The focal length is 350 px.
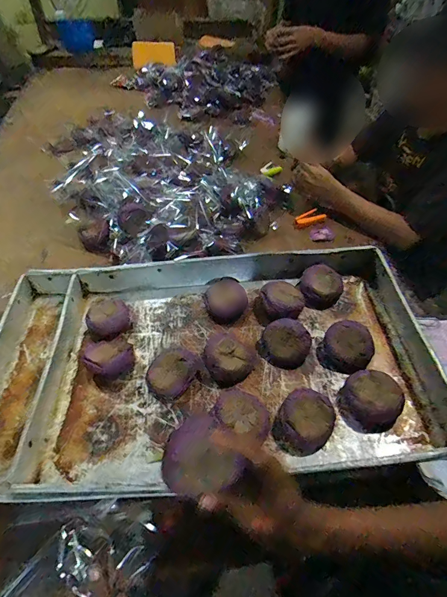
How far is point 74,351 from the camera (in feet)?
2.117

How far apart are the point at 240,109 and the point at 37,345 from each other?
1.183 meters

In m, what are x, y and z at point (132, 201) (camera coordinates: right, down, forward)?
(-0.228, -0.243, 0.875)

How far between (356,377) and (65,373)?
489 millimetres

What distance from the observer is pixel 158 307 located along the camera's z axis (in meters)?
0.708

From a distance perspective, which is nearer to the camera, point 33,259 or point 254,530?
point 254,530

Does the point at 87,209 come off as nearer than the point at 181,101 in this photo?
Yes

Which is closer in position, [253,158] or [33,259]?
[33,259]

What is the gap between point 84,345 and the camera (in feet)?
2.148

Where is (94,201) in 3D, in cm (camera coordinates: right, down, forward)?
(-33.4, -25.1, 91.2)

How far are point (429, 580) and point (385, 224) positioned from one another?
34.41 inches

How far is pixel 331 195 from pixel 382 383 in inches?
25.17

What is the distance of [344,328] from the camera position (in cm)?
60.3

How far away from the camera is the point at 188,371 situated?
582mm

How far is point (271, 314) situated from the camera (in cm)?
67.1

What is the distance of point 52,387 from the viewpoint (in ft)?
1.909

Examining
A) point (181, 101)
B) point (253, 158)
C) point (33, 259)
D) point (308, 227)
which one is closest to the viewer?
point (33, 259)

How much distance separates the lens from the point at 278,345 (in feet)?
1.998

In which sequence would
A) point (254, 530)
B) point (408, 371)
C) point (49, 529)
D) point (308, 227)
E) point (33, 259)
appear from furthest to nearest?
1. point (308, 227)
2. point (33, 259)
3. point (408, 371)
4. point (49, 529)
5. point (254, 530)

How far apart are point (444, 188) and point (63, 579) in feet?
4.626

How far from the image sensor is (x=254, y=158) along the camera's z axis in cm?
127.8

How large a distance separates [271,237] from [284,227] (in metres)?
0.056

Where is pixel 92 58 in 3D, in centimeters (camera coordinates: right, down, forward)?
(-62.2, -113.9, 166.4)
